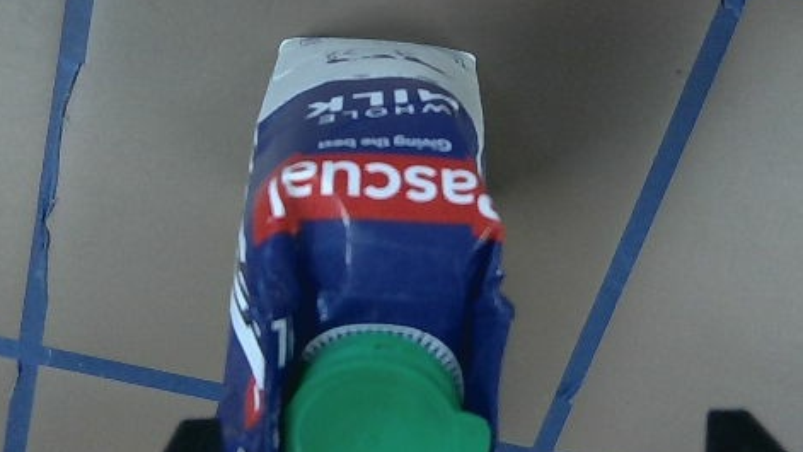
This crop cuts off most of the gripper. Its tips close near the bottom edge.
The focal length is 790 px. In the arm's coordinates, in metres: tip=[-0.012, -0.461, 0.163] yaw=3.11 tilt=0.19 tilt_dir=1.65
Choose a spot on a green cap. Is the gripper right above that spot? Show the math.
Green cap: at (374, 439)
Going straight down, the gripper lands at: (459, 430)
Offset right in the image ≈ -0.017 m
Offset up in the image ≈ 0.016 m
Image right, in the arm's axes = (cos(yaw), sin(yaw)) = (cos(3.11), sin(3.11)) = (-1.000, 0.032)
Image up, in the arm's axes = (-sin(yaw), cos(yaw)) = (-0.032, -1.000)
Move = offset right * image right + offset up * image up = -0.017 * (-1.000, 0.032) + 0.016 * (-0.032, -1.000) = (0.016, -0.017) m
Target = tip + move = (-0.012, -0.461) + (0.016, -0.017) = (0.004, -0.478) m
Length of the move = sqrt(0.016^2 + (-0.017)^2) = 0.023 m
Lined up (within 0.02 m)? 0.023 >= 0.02, so no
